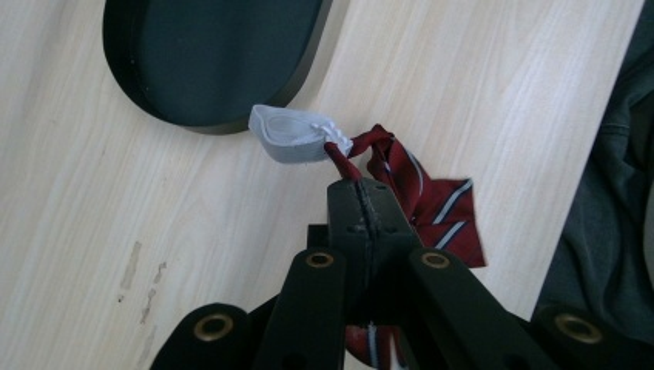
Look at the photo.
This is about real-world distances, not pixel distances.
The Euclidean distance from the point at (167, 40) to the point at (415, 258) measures 10.6 inches.
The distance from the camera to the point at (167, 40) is 10.3 inches.
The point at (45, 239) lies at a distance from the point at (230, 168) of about 6.6 inches.
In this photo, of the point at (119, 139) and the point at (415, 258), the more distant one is the point at (119, 139).
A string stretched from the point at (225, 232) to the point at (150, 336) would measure 4.0 inches.
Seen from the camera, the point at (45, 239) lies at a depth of 10.7 inches.
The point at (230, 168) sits 10.0 inches from the camera.
